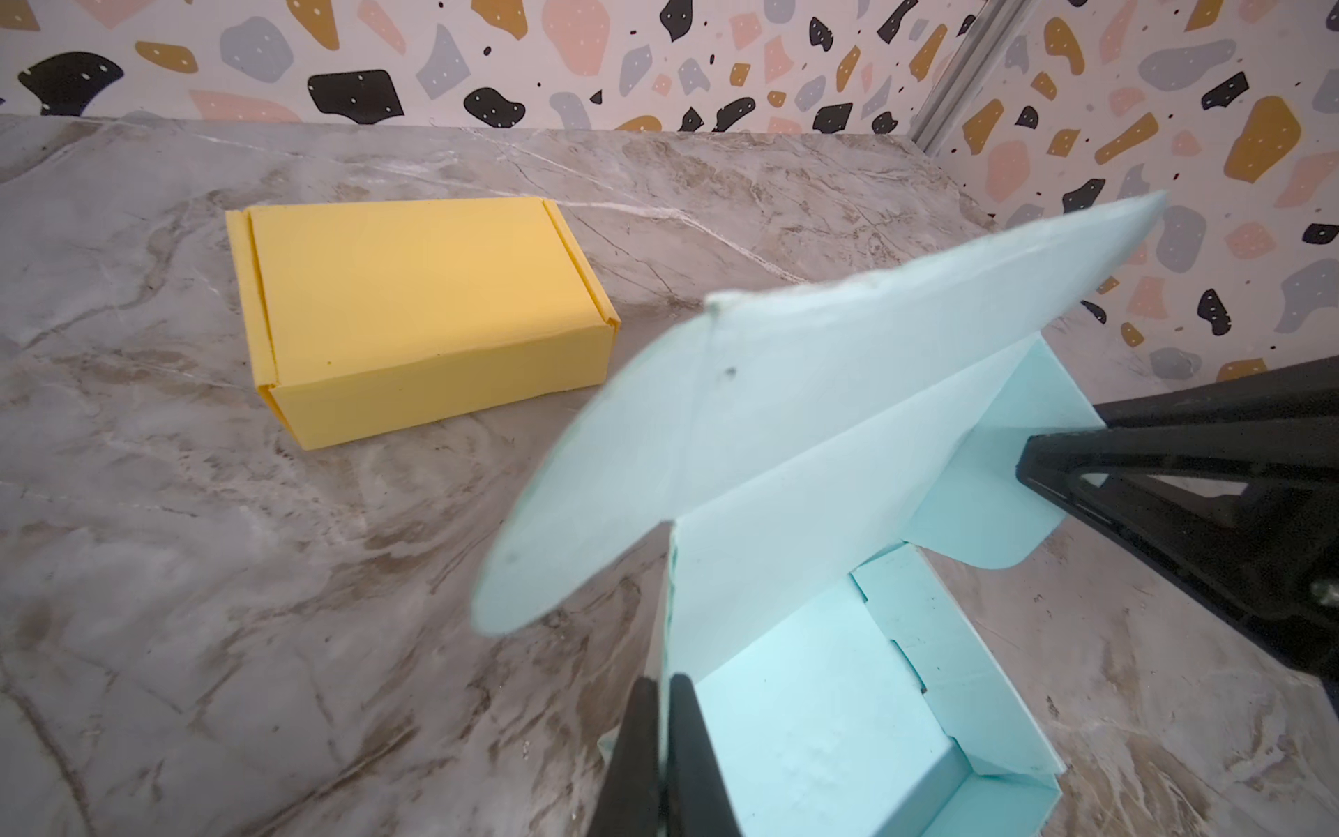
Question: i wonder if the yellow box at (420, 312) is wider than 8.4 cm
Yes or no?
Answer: yes

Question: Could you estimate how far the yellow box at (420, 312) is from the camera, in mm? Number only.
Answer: 214

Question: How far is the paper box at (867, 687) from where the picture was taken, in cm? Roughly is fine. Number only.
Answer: 21

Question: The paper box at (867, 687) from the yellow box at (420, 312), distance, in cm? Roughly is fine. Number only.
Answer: 26

